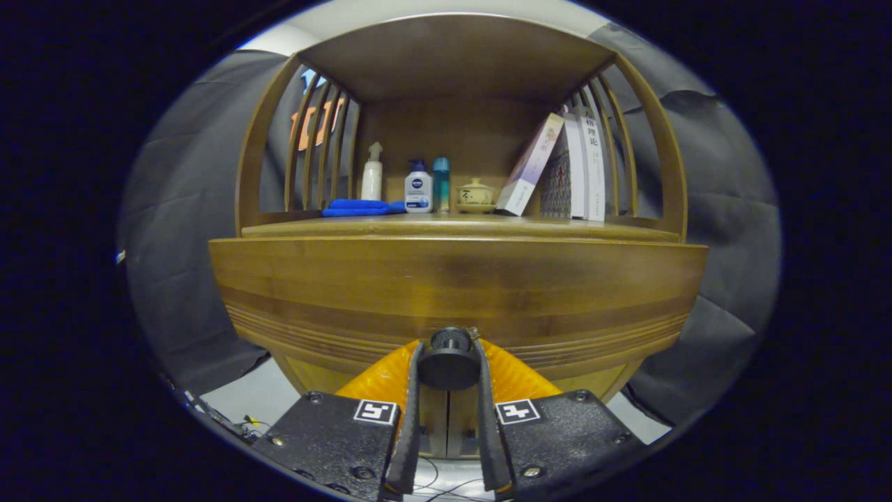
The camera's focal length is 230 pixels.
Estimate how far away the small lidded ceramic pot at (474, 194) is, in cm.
45.4
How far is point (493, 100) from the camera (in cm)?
43.1
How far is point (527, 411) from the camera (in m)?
0.06
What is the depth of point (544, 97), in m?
0.39
